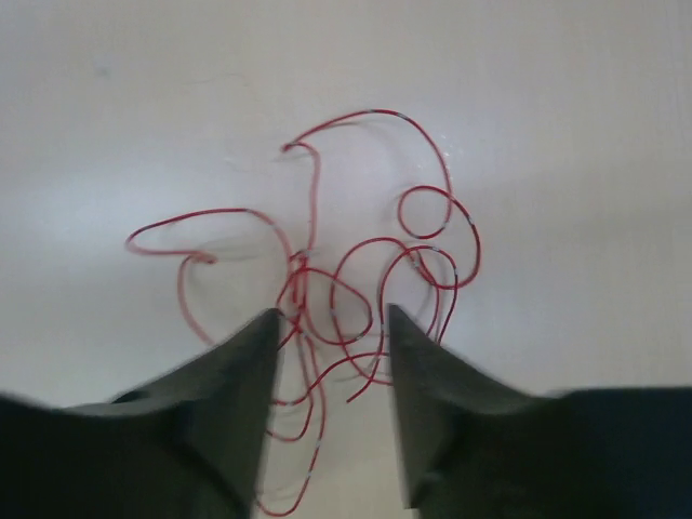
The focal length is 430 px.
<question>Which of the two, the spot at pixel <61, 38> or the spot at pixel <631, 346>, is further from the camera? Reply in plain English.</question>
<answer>The spot at pixel <631, 346> is deeper.</answer>
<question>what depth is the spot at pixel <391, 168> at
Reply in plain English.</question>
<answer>I'd say 20.3 cm.</answer>
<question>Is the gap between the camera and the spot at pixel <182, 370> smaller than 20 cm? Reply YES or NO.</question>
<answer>YES</answer>
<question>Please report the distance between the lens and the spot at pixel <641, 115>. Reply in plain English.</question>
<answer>Close to 21.2 cm.</answer>
